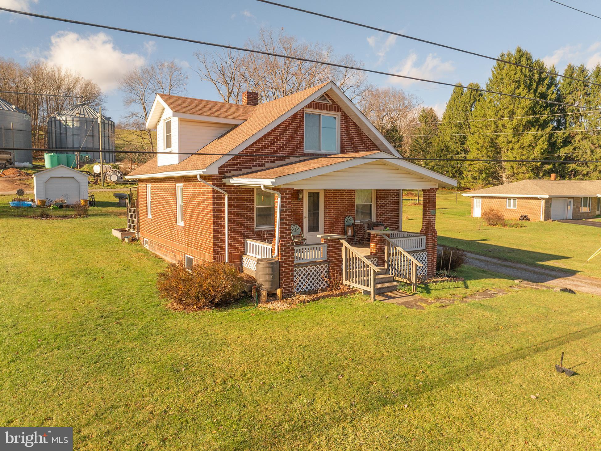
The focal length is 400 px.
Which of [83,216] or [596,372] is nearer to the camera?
[596,372]

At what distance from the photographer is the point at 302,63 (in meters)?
42.9

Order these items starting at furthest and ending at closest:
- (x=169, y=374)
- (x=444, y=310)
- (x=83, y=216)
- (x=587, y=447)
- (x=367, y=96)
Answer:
(x=367, y=96), (x=83, y=216), (x=444, y=310), (x=169, y=374), (x=587, y=447)

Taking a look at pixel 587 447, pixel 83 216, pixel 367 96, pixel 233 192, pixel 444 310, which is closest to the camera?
pixel 587 447

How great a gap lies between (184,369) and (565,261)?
20300 millimetres

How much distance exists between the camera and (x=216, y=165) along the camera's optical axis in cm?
1244

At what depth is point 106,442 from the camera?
5.31m

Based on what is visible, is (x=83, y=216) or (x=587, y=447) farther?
(x=83, y=216)

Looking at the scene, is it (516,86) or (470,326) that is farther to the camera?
(516,86)

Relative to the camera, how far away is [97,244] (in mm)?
19348

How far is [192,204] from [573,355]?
11.8 meters

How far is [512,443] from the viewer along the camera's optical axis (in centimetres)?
551

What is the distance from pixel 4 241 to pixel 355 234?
55.2ft

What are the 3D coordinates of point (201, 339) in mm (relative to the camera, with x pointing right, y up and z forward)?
(-2161, -2497, 8720)

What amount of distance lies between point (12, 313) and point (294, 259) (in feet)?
24.3

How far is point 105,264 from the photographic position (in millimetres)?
15629

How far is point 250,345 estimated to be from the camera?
8.48 m

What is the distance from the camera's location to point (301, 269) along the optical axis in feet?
40.2

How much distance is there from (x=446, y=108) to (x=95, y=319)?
230ft

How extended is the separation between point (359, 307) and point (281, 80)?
125 ft

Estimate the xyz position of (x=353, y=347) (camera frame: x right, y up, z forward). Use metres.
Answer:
(1.13, -2.58, 8.46)

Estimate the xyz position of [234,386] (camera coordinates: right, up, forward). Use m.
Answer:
(-1.13, -2.76, 6.82)

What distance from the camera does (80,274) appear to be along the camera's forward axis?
14.0 meters
